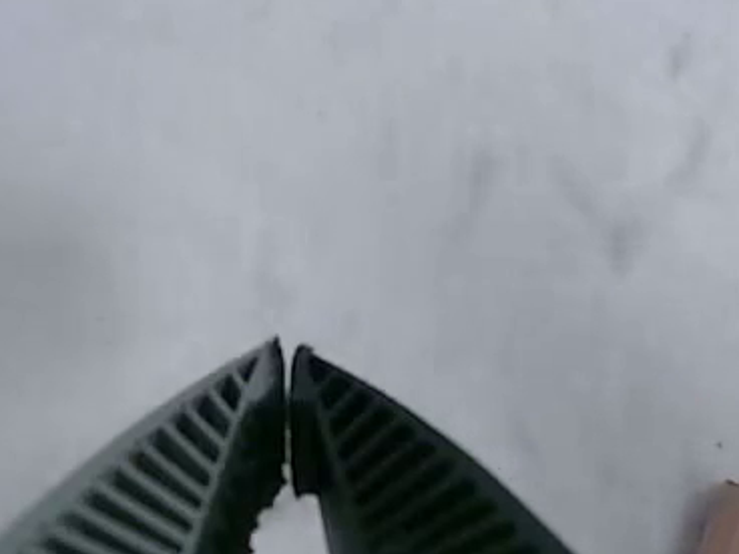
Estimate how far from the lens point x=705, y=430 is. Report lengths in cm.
~18.5 cm
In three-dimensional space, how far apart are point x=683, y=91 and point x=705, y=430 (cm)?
~6.8 cm
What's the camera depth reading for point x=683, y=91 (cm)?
~18.6 cm
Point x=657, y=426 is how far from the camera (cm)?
~18.3 cm
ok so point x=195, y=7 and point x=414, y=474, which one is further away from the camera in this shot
point x=195, y=7
